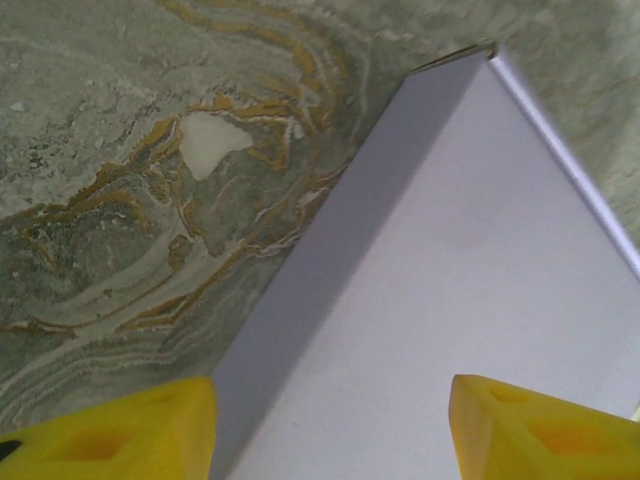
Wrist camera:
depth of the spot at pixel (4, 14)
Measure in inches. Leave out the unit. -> 4.0
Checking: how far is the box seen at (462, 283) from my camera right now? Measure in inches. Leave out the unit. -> 5.0
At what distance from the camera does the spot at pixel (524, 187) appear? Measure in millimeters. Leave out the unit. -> 135
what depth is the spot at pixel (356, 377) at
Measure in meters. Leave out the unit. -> 0.112
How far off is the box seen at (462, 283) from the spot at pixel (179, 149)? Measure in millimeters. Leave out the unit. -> 92
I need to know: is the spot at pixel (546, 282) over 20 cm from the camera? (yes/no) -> no
